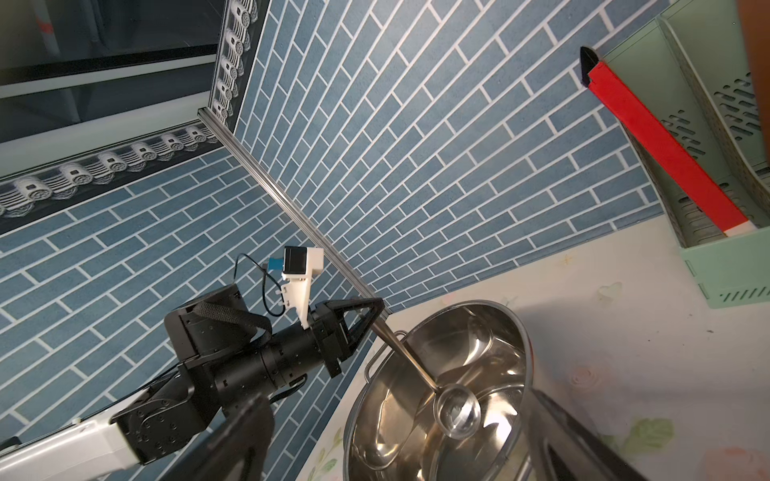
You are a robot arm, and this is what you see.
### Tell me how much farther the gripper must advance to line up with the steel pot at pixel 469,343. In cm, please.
~26 centimeters.

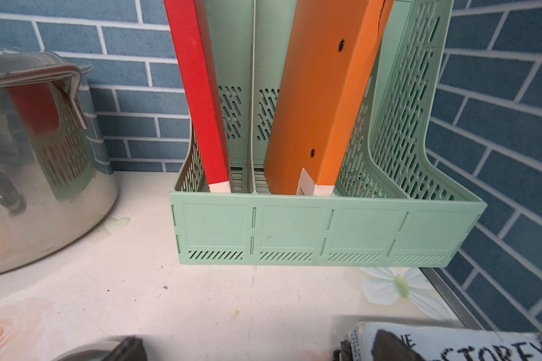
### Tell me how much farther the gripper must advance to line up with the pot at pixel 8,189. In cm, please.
~15 centimeters.

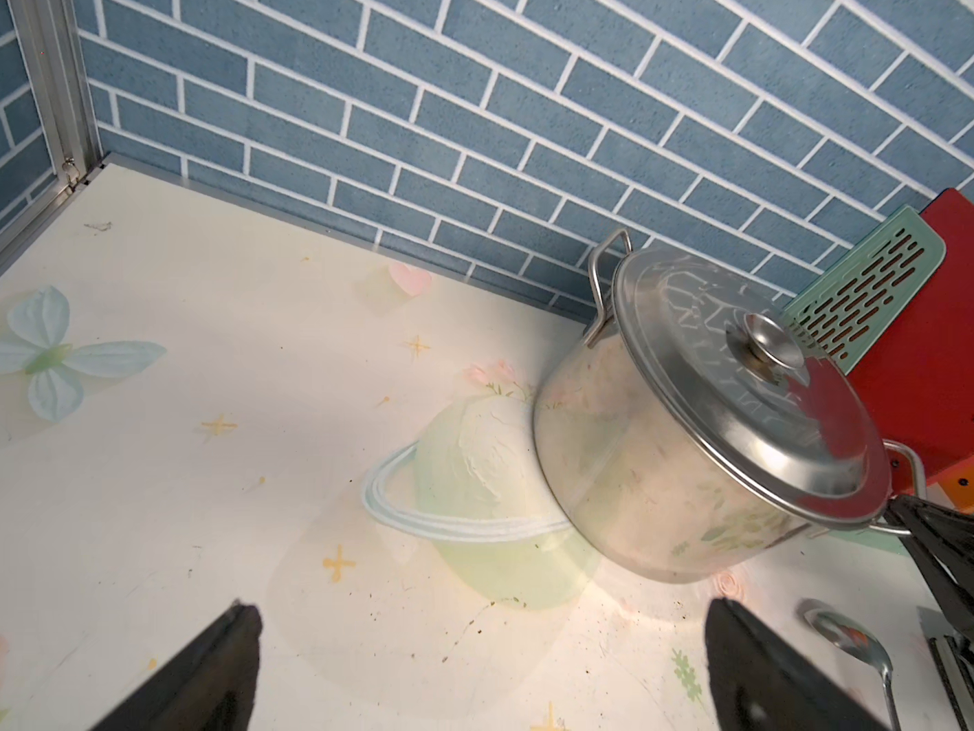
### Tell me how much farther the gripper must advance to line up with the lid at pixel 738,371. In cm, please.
~24 centimeters.

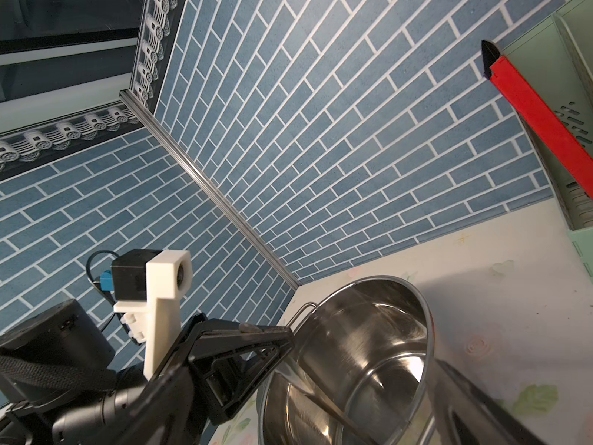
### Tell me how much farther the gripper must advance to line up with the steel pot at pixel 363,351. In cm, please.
~25 centimeters.

